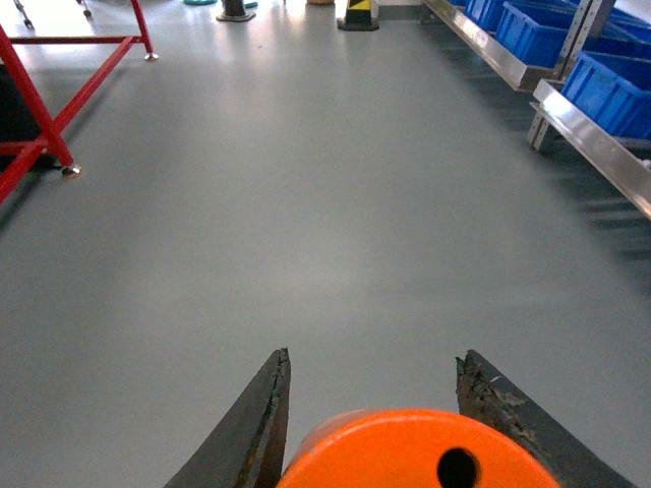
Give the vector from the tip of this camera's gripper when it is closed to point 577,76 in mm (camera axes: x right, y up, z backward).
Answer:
(905, 686, -1397)

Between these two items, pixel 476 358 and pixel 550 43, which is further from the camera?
pixel 550 43

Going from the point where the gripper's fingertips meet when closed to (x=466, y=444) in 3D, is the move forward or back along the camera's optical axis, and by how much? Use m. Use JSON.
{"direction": "back", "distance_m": 0.025}

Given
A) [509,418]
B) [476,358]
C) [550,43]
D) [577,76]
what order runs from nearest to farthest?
[509,418]
[476,358]
[577,76]
[550,43]

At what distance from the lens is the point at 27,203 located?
63.38 inches

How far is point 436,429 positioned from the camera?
65 mm

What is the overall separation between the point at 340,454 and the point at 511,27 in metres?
2.304

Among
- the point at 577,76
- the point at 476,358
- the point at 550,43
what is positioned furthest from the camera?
the point at 550,43

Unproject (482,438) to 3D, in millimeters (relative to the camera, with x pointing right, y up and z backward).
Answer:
(28, -35, -76)

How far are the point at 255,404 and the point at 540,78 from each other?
6.967ft

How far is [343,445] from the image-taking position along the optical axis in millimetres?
65

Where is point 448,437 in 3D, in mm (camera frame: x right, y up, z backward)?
(19, -30, -65)

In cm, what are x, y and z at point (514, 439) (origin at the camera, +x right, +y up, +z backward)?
(3.1, -3.1, -6.8)

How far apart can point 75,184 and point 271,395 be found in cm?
198.3

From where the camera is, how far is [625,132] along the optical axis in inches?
53.70

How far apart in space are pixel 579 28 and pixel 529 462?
203.9cm

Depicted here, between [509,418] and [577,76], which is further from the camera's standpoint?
[577,76]

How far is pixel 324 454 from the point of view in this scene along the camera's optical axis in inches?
2.59

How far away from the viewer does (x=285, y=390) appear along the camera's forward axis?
95 millimetres

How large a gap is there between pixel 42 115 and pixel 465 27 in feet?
6.963

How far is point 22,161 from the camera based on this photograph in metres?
1.561

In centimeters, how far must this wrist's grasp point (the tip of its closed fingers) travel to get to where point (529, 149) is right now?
218.1

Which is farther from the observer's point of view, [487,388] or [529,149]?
[529,149]

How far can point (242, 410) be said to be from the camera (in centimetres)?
7.5

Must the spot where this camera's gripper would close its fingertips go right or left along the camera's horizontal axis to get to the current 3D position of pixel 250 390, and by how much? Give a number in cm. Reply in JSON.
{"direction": "left", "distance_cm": 2.6}

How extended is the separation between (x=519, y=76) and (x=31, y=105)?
2.008m

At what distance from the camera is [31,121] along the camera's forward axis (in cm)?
167.4
